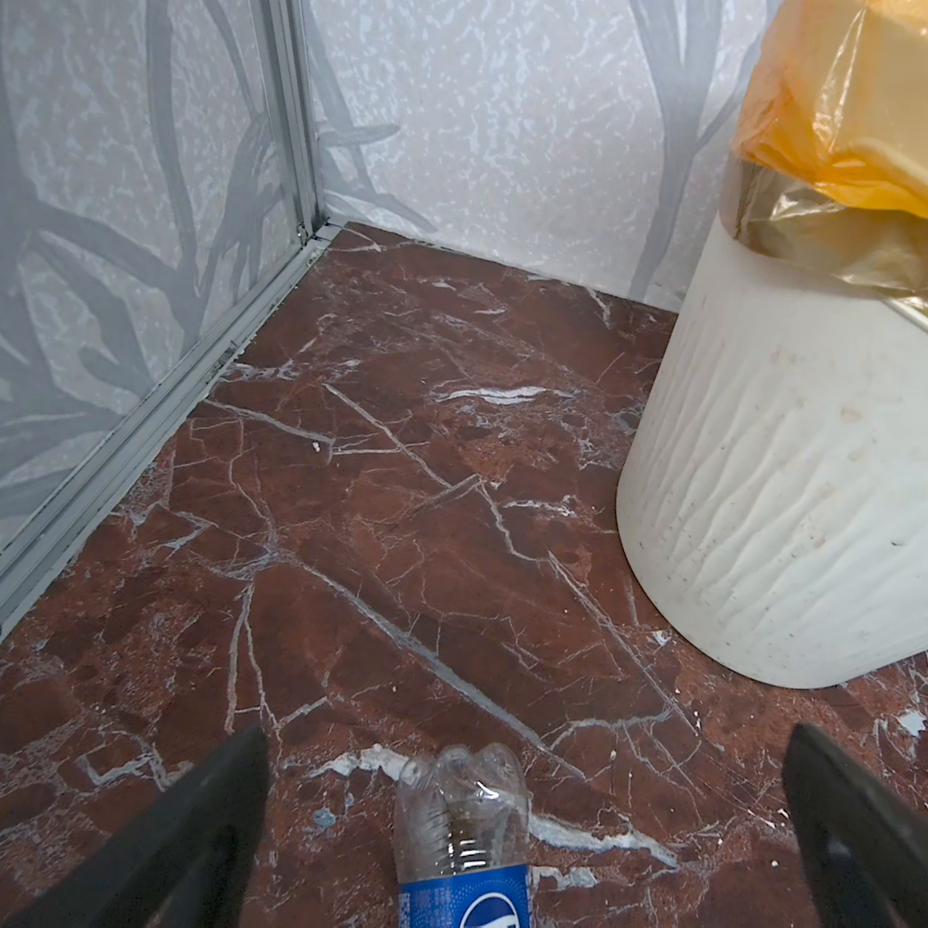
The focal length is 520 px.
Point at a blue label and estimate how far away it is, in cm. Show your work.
Position in the image: (452, 897)
Edge pixels: (398, 900), (527, 896)
Span in pixels = √((527 - 398)² + (900 - 896)²) = 129 px
Actual span ≈ 5.4 cm
Distance from the camera = focal length × actual span / span in pixels = 520 × 5.4 / 129 = 21.8 cm
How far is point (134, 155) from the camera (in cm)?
39.0
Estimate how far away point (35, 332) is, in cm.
34.9
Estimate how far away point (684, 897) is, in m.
0.268
